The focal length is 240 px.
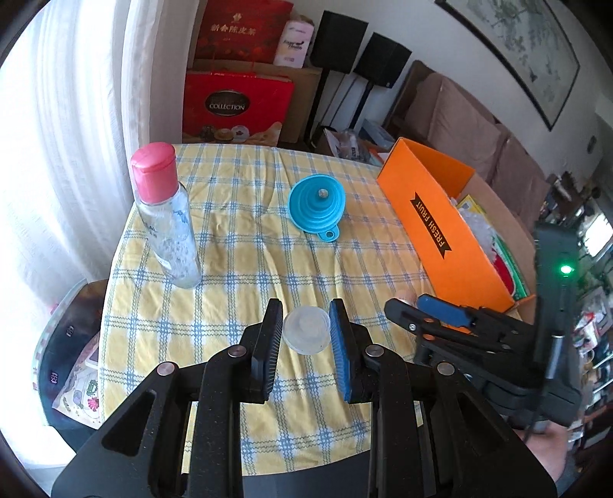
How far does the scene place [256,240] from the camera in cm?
23.6

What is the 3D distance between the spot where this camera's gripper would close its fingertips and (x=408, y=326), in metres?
0.084

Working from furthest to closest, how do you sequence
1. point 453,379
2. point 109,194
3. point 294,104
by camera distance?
point 294,104 > point 109,194 > point 453,379

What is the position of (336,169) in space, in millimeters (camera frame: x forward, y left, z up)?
(371, -52, 129)

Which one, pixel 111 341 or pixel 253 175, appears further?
pixel 253 175

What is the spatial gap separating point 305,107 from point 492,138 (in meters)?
1.061

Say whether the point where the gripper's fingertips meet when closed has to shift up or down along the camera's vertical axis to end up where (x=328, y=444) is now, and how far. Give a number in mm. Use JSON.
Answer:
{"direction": "down", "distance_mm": 114}

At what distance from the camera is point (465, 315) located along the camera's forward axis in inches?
6.53

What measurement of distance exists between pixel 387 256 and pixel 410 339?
0.107 m

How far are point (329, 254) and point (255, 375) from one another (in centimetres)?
19.2

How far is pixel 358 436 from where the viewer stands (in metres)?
0.139

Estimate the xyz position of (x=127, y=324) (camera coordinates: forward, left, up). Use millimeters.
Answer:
(147, 147, -63)

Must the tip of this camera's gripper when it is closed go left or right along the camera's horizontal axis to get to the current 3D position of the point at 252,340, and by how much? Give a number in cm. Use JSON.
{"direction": "left", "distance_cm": 2.0}

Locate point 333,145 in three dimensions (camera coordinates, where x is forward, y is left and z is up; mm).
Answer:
(707, -92, 328)

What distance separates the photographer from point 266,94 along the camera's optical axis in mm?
505

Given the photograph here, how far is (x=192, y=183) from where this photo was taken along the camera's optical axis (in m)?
0.263

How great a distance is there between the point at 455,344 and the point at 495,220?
410 millimetres

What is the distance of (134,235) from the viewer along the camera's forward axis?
0.197 m

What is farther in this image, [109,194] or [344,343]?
[109,194]

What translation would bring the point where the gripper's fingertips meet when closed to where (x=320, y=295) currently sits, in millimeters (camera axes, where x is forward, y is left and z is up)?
(87, -15, -10)

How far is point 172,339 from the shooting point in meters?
0.155

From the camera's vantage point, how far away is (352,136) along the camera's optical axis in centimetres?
74.5

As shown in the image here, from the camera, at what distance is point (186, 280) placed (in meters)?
0.177

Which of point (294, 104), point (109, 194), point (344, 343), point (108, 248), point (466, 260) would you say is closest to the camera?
point (344, 343)

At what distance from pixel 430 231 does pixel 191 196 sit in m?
0.294

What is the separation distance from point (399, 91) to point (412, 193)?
3.311 ft

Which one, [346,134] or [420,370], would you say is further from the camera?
[346,134]
